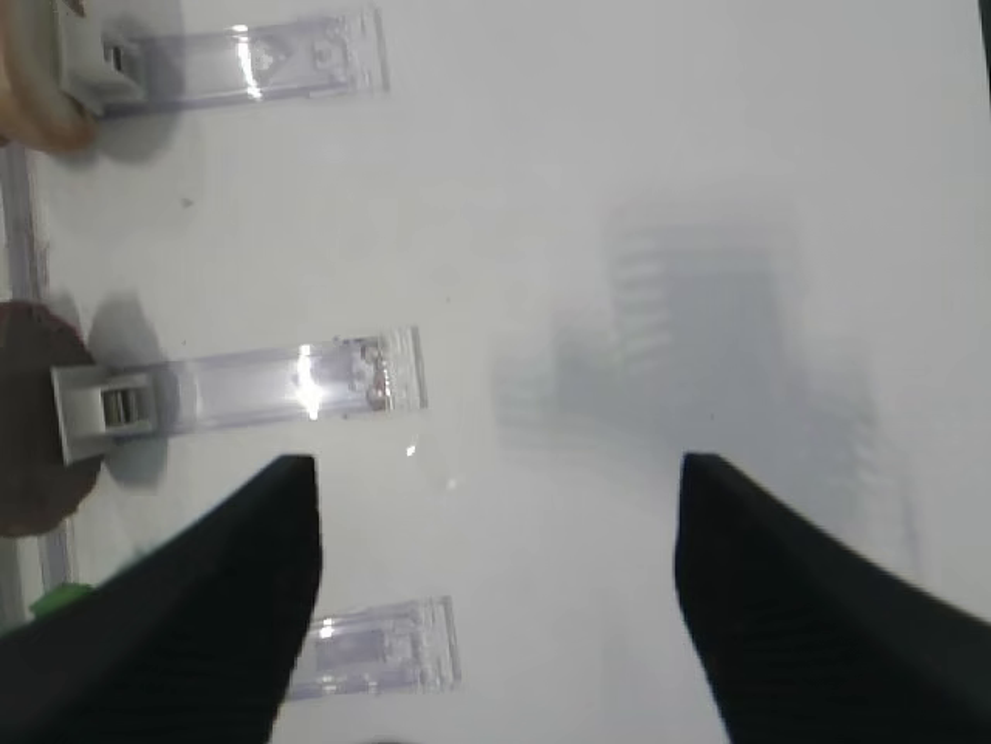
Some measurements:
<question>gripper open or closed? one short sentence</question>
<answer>The gripper is open.</answer>
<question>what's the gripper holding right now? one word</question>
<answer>nothing</answer>
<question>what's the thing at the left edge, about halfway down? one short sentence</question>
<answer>It's a dark brown round disc with a light grey clip on its right side.</answer>
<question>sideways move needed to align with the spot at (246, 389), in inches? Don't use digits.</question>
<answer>left: four inches</answer>
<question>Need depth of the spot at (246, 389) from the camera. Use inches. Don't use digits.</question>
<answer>fourteen inches</answer>
